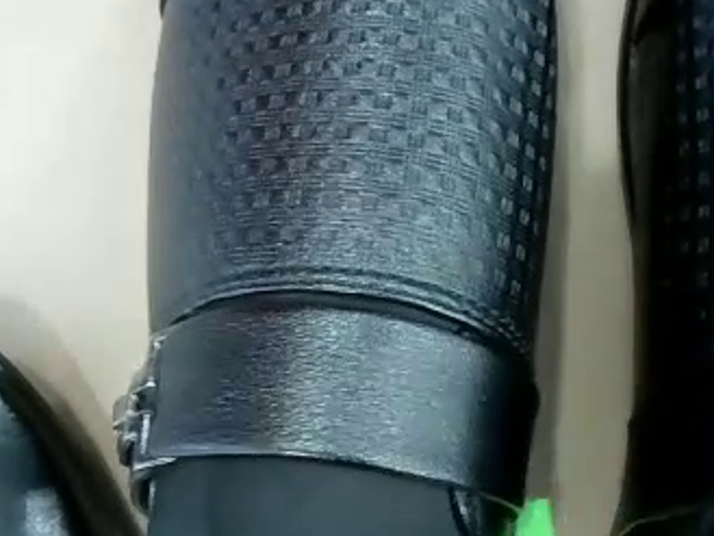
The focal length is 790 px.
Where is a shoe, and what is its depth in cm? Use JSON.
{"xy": [333, 402], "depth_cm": 10.7}
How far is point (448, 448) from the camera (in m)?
0.111
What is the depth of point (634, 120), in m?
0.168
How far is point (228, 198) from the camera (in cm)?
12.0
